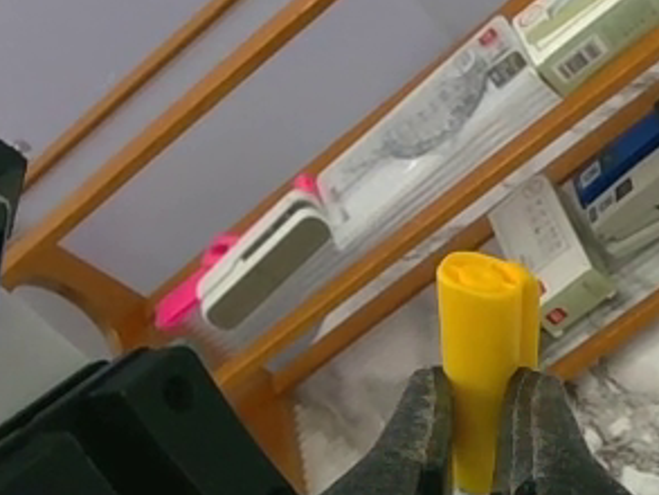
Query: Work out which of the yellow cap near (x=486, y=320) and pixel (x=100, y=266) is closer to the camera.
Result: The yellow cap near (x=486, y=320).
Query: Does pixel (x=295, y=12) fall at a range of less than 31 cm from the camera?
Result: No.
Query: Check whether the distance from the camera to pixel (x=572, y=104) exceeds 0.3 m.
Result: Yes.
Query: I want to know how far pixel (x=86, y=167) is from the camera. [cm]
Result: Approx. 65.6 cm.
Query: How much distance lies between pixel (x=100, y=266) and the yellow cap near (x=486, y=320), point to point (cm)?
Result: Approx. 69.4 cm.
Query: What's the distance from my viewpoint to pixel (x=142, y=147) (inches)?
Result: Approx. 23.0 in.
